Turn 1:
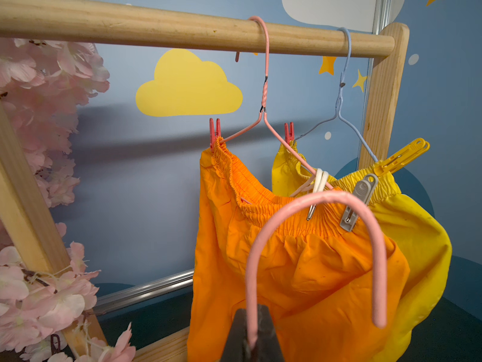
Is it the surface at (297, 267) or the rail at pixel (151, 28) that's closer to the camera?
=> the rail at pixel (151, 28)
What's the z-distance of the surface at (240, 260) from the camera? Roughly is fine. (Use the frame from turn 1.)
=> about 33 cm
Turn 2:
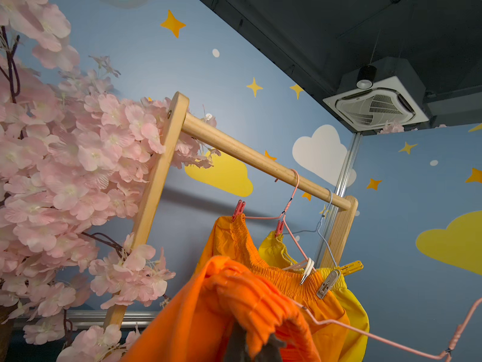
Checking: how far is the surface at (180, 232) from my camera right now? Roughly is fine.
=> about 62 cm
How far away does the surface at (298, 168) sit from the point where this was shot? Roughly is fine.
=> about 78 cm
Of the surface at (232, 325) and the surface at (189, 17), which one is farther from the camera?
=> the surface at (189, 17)
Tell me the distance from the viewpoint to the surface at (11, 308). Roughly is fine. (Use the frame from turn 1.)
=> about 16 cm
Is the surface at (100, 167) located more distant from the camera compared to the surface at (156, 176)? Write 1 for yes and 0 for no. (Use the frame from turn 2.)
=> 0
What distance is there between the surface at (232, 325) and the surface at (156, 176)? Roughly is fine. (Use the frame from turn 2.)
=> about 24 cm
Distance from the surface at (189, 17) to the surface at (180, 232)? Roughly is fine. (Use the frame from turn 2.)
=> about 55 cm
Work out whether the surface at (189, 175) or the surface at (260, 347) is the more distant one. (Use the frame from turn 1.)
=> the surface at (189, 175)
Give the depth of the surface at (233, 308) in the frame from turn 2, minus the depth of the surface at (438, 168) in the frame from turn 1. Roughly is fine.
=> -44 cm
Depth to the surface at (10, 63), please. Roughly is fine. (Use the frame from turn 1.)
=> about 20 cm
